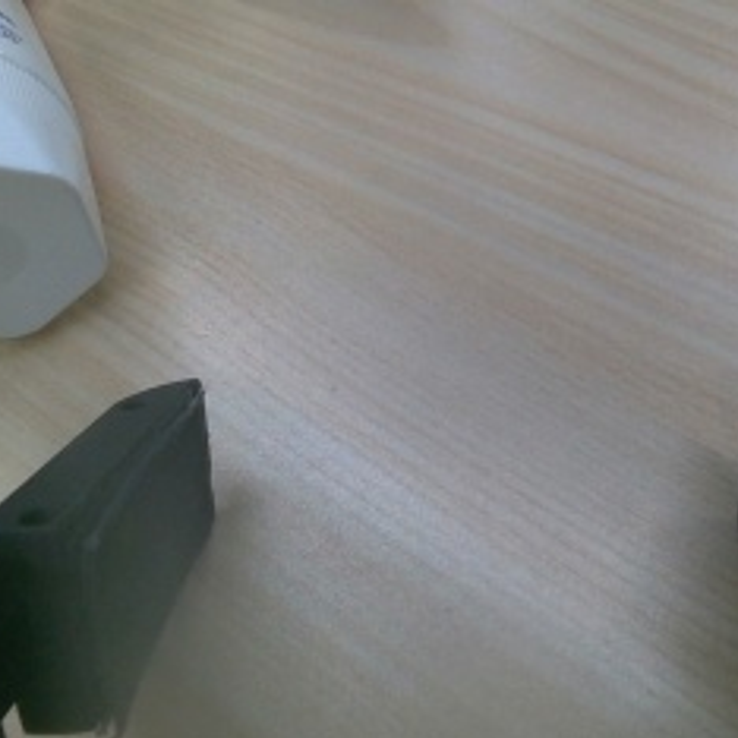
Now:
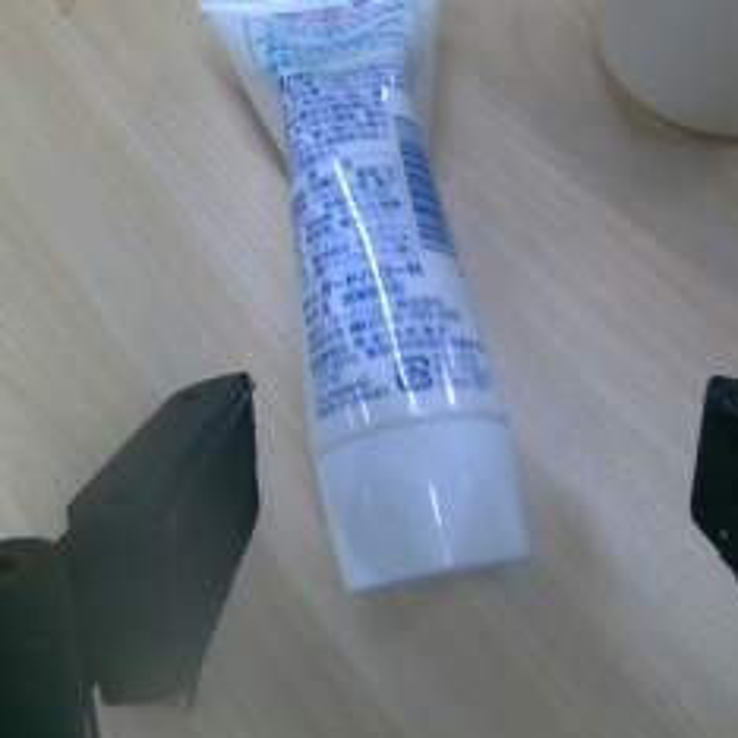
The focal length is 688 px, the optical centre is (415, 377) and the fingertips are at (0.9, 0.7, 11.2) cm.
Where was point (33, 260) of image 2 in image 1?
out of view
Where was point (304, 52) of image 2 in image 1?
out of view
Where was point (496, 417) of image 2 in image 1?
[17, 64]
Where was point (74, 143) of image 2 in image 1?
out of view
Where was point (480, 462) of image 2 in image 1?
out of view
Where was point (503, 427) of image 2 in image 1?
[31, 76]
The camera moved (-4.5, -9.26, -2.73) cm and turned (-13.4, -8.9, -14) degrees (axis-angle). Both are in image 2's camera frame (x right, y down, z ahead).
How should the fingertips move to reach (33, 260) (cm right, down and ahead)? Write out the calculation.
Same point in image 1: out of view, so can't triangulate
Depth: about 17.5 cm
Right of the camera = (x - centre x) * depth / focal length = (33 - 415) * 17.5 / 688 = -9.7 cm
Down from the camera = (y - centre y) * depth / focal length = (260 - 377) * 17.5 / 688 = -3.0 cm
From the fingertips = (right, down, depth) - fingertips = (-9.7, -3.0, 17.5) - (0.9, 0.7, 11.2) = (-10.6, -3.7, 6.3) cm
Would the fingertips close on that exact spot? no
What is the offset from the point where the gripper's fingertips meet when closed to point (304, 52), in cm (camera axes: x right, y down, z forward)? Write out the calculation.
Same point in image 1: out of view, so can't triangulate
Depth: about 15.2 cm
Right of the camera = (x - centre x) * depth / focal length = (304 - 415) * 15.2 / 688 = -2.5 cm
Down from the camera = (y - centre y) * depth / focal length = (52 - 377) * 15.2 / 688 = -7.2 cm
From the fingertips = (right, down, depth) - fingertips = (-2.5, -7.2, 15.2) - (0.9, 0.7, 11.2) = (-3.4, -7.9, 4.0) cm
Would the fingertips close on that exact spot? no
